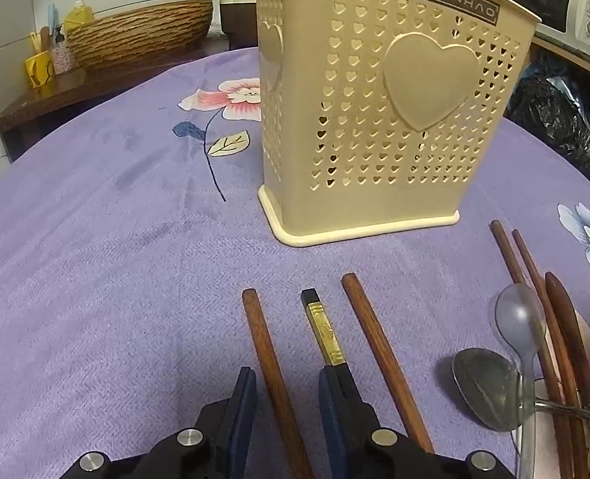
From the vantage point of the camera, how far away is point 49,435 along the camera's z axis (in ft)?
0.295

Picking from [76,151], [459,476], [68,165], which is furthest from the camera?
[76,151]

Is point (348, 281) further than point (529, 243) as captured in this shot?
No

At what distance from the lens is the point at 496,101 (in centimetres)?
14.7

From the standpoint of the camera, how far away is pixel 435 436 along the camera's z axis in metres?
0.107

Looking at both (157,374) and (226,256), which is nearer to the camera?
(157,374)

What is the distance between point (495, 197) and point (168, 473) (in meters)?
0.295

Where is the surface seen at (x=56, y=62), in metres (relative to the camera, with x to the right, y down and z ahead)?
(-0.696, -0.574, 0.688)

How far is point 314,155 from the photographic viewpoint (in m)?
0.147

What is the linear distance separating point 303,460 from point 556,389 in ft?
0.452

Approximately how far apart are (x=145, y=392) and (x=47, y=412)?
50 mm

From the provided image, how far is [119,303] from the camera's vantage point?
0.471 ft

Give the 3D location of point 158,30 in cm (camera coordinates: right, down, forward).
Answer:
(-28.9, -47.8, 57.5)

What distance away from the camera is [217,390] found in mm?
117

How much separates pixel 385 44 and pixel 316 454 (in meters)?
0.161

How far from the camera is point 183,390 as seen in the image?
11.6cm

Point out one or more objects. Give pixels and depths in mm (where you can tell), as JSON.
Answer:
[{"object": "brown chopstick", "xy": [281, 405], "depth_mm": 113}, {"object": "gold band", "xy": [323, 329]}, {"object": "purple worktop", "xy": [99, 255], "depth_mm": 167}, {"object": "cream holder", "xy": [372, 94], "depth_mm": 130}]

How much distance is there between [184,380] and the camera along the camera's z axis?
11.9cm
